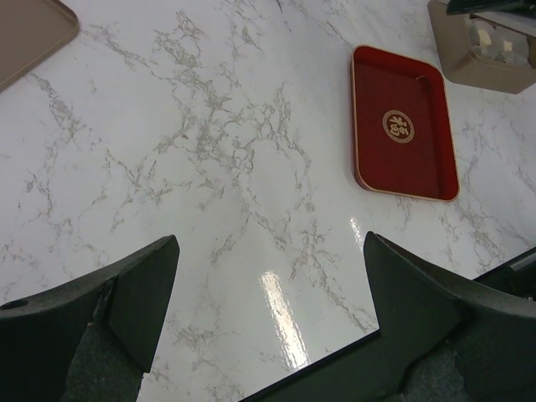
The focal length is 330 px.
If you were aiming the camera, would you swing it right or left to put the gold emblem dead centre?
Right.
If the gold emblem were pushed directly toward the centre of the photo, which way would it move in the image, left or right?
Left.
